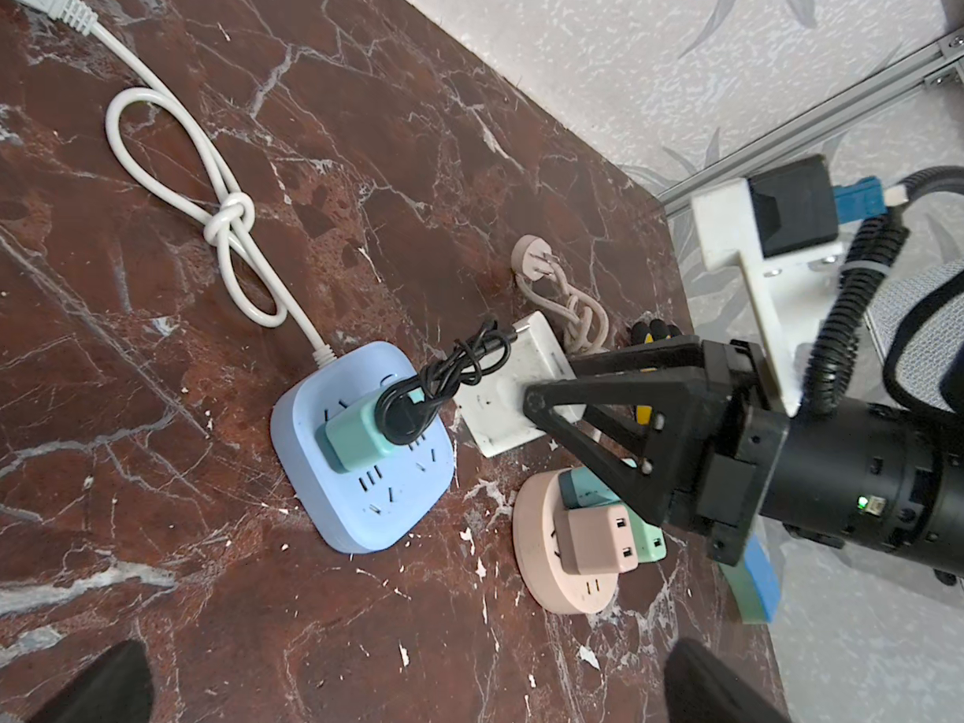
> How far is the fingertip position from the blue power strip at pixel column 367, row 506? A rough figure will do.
About 19 cm
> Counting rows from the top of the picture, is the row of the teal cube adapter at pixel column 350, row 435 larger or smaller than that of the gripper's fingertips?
Smaller
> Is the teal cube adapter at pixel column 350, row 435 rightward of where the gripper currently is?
No
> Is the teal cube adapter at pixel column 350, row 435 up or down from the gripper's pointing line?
Down
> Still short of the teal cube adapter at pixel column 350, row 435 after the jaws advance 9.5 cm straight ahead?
Yes
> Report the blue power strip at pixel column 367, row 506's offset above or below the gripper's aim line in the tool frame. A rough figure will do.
10 cm down
